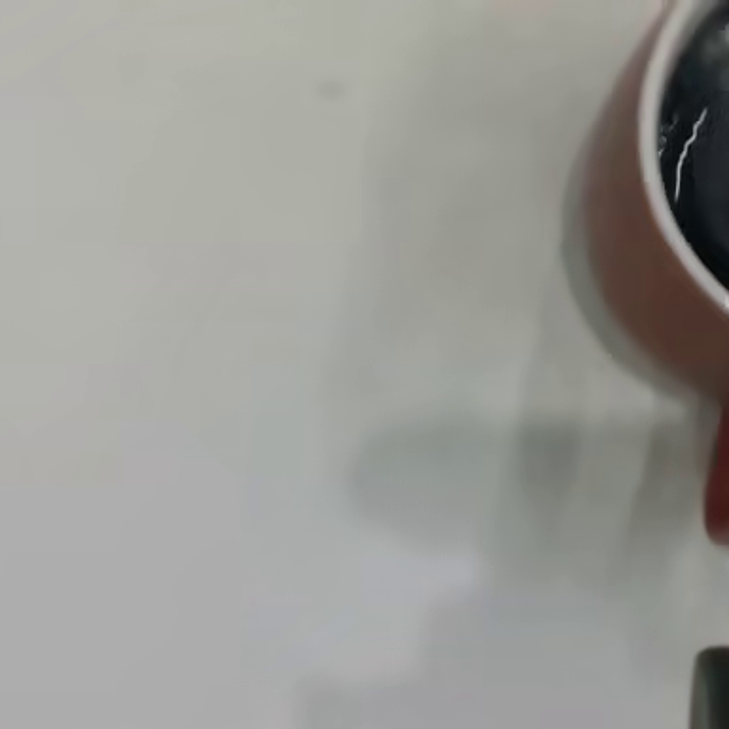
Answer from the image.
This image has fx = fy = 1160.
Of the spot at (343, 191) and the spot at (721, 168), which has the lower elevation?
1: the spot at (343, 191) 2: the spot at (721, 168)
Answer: 1: the spot at (343, 191)
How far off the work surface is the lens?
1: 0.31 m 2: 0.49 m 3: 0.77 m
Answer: 1: 0.31 m
